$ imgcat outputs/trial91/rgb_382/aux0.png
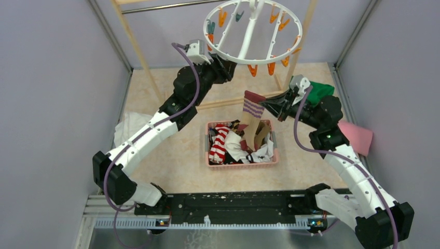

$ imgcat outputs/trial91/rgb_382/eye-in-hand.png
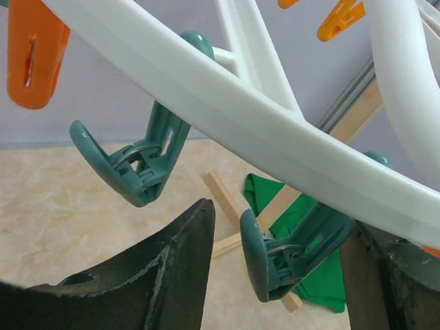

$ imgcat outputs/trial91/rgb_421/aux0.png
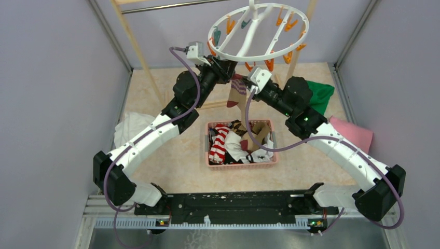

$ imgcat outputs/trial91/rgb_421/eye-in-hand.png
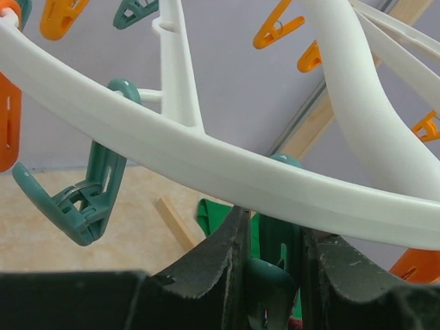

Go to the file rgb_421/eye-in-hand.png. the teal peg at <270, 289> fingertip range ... 41 millimetres
